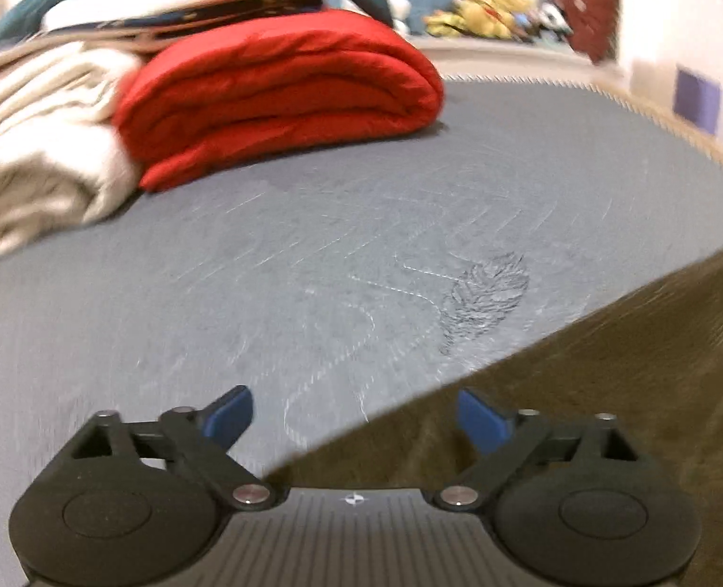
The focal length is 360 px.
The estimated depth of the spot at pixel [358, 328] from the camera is two hundred eighty-two millimetres.
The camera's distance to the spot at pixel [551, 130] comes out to six hundred six millimetres.
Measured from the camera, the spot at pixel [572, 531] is forty-three millimetres away.
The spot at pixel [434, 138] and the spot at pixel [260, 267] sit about four hundred fourteen millimetres from each other.
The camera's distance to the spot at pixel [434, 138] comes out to five hundred eighty-three millimetres.
